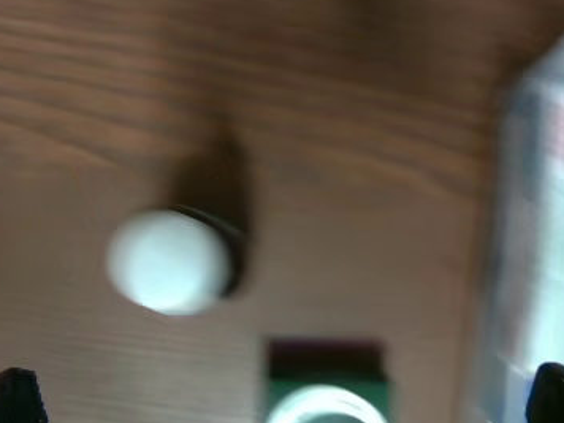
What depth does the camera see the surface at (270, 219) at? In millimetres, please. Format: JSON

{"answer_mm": 267}

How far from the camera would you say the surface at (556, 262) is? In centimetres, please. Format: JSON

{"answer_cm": 21.3}

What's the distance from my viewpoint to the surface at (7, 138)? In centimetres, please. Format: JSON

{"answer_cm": 26.1}

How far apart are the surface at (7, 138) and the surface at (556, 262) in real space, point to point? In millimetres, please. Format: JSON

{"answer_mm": 266}

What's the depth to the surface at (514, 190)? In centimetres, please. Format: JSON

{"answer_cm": 25.1}

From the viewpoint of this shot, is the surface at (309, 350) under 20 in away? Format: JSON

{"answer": true}

